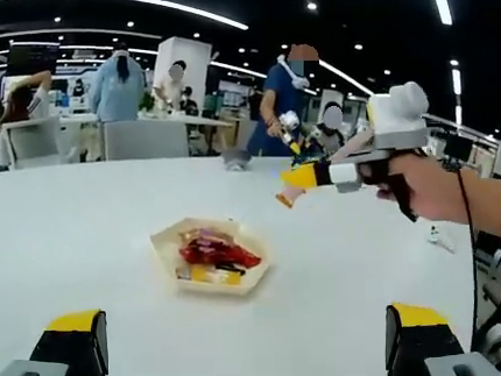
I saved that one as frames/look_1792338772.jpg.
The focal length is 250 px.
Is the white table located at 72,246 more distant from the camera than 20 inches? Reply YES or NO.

NO

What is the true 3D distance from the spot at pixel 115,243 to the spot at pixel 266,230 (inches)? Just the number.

13.1

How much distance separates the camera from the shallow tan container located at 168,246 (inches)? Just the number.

16.4

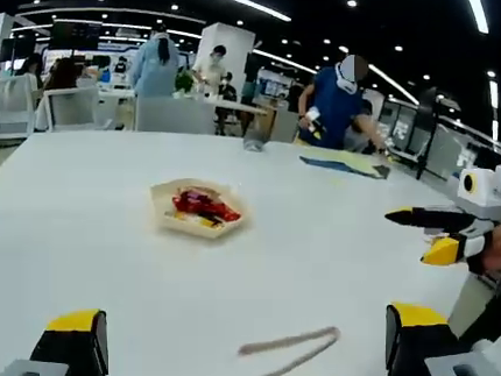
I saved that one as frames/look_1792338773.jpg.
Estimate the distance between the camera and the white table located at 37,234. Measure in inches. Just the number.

12.0

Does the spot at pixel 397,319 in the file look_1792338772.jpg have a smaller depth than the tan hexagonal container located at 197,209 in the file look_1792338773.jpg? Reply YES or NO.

YES

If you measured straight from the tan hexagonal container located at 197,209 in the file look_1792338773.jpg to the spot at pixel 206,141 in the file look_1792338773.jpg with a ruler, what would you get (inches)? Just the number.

26.2

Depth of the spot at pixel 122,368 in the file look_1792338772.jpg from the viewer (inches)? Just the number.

7.4

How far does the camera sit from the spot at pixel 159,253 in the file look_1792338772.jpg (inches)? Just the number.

14.5

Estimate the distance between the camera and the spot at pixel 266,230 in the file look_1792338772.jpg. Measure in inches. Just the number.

22.4

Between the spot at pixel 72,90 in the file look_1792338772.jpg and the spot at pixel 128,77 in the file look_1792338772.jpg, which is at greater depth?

spot at pixel 72,90 in the file look_1792338772.jpg

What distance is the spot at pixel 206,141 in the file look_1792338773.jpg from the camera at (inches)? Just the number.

42.9

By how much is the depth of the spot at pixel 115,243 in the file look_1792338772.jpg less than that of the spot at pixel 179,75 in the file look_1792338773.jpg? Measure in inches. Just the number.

102.0

